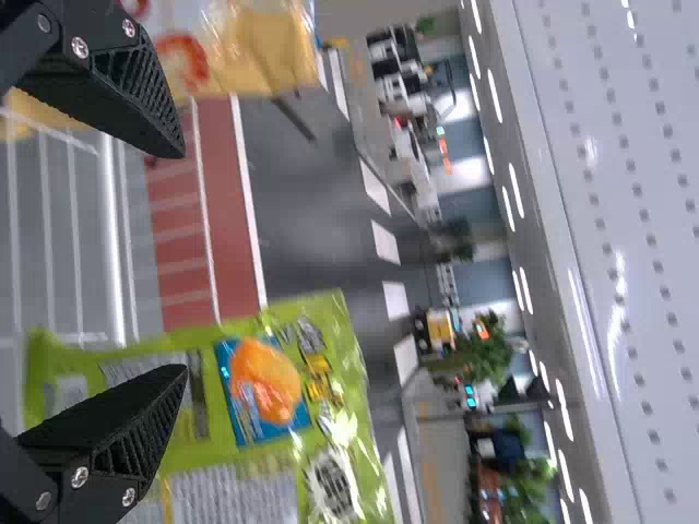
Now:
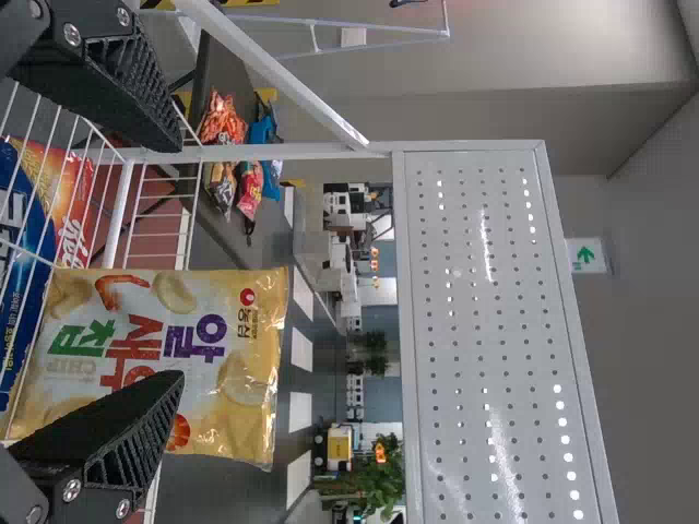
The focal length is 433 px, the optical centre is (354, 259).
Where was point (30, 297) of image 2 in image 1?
out of view
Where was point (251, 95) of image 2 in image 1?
out of view
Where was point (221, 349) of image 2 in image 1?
out of view
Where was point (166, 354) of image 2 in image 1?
out of view
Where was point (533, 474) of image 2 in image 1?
out of view
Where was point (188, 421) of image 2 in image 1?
[203, 46]
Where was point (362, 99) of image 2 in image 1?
out of view
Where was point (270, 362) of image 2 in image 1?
out of view
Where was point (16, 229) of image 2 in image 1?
out of view
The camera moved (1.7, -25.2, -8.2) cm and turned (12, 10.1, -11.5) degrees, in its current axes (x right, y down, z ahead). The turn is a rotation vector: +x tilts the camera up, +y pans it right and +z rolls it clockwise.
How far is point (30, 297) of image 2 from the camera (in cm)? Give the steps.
In image 1: out of view, so can't triangulate
Estimated depth ≈ 42.0 cm
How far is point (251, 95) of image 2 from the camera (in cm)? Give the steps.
In image 1: out of view, so can't triangulate
Estimated depth ≈ 179.0 cm
